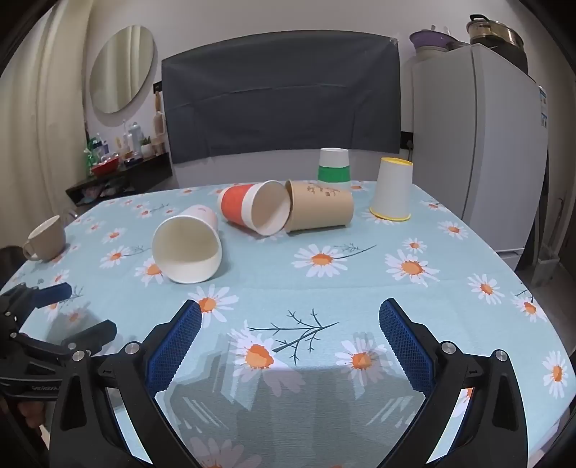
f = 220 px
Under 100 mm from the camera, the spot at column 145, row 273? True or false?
False
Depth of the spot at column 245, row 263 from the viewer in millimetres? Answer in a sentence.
It's about 246 mm away.
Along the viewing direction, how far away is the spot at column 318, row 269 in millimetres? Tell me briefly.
Estimated at 231 mm.
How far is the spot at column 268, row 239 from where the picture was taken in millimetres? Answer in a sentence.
It's roughly 289 mm from the lens.
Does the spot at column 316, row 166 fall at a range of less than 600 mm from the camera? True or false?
False
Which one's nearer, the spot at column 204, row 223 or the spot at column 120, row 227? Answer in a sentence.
It's the spot at column 204, row 223.
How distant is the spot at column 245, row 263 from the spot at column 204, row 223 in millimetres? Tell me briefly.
roughly 72 mm
